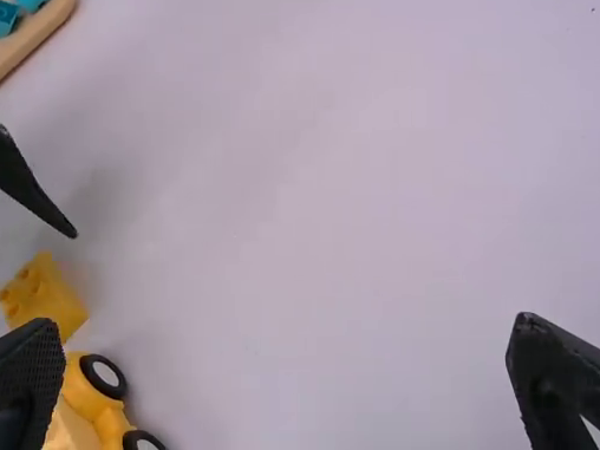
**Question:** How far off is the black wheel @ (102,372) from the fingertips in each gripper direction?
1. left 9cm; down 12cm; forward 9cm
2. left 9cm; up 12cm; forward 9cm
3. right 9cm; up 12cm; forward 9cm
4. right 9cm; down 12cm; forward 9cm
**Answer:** 1. left 9cm; down 12cm; forward 9cm

